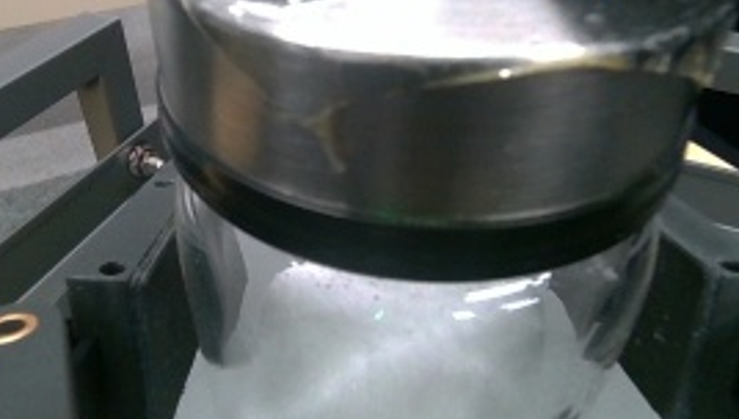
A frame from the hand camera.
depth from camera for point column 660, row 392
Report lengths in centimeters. 8.6 cm or so.
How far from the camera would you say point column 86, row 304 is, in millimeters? Depth: 72 mm.
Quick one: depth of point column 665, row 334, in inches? It's about 3.3 in away.
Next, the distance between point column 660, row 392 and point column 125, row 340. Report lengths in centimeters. That's roughly 7.2 cm.
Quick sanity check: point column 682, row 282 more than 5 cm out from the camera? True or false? True
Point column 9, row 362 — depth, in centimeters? Approximately 6.1 cm.
